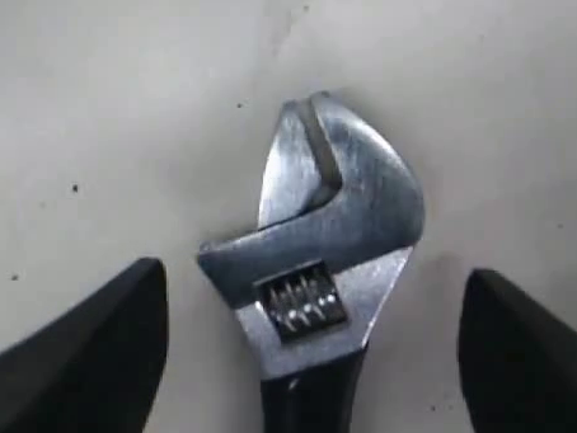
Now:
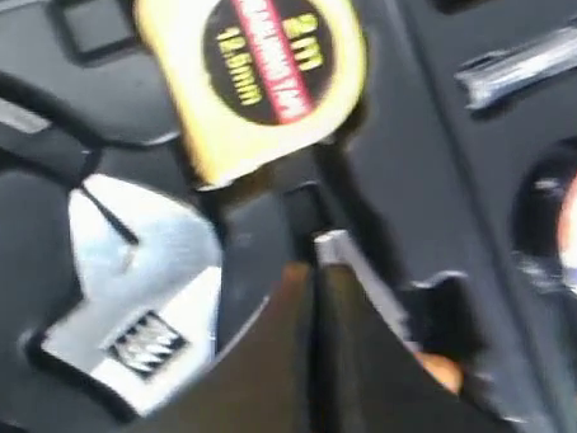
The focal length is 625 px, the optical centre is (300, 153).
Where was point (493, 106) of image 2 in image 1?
out of view
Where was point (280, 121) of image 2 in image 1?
out of view
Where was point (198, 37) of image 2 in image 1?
out of view
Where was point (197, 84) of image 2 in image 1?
out of view
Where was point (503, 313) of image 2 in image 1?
out of view
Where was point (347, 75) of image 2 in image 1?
out of view
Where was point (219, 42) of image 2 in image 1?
out of view
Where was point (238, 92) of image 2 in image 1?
out of view
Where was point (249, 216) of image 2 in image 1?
out of view
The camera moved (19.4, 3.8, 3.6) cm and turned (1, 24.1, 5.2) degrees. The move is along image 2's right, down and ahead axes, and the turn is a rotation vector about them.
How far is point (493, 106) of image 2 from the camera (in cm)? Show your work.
Match in image 1: out of view, so can't triangulate
Depth by eye ≈ 21.4 cm
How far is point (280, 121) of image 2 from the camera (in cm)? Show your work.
Match in image 1: out of view, so can't triangulate
Depth by eye ≈ 17.7 cm
